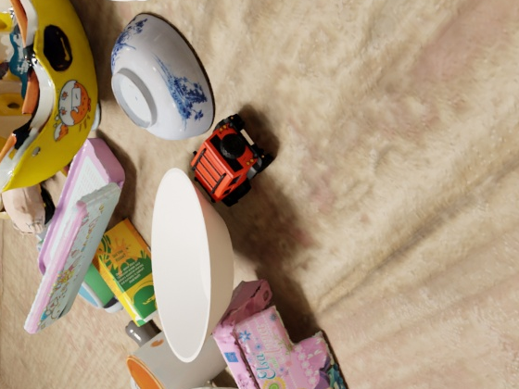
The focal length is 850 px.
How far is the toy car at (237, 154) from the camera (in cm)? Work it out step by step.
Edge pixels: (203, 189), (252, 140)
Physical size ~ 5.7 cm
Size in pixels = sqrt((252 - 203)**2 + (189 - 140)**2) = 69 px
Depth = focal length * physical size / size in pixels = 850 * 5.7 / 69 = 70.2 cm
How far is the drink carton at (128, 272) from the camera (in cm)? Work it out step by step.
Edge pixels: (103, 234), (156, 310)
Physical size ~ 11.2 cm
Size in pixels = sqrt((156 - 103)**2 + (310 - 234)**2) = 93 px
Depth = focal length * physical size / size in pixels = 850 * 11.2 / 93 = 102.4 cm
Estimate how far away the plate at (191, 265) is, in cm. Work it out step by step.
Edge pixels: (175, 168), (192, 361)
Physical size ~ 17.6 cm
Size in pixels = sqrt((192 - 175)**2 + (361 - 168)**2) = 194 px
Depth = focal length * physical size / size in pixels = 850 * 17.6 / 194 = 77.1 cm
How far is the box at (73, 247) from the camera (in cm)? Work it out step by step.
Edge pixels: (104, 141), (30, 334)
Physical size ~ 23.3 cm
Size in pixels = sqrt((104 - 30)**2 + (334 - 141)**2) = 207 px
Depth = focal length * physical size / size in pixels = 850 * 23.3 / 207 = 95.7 cm
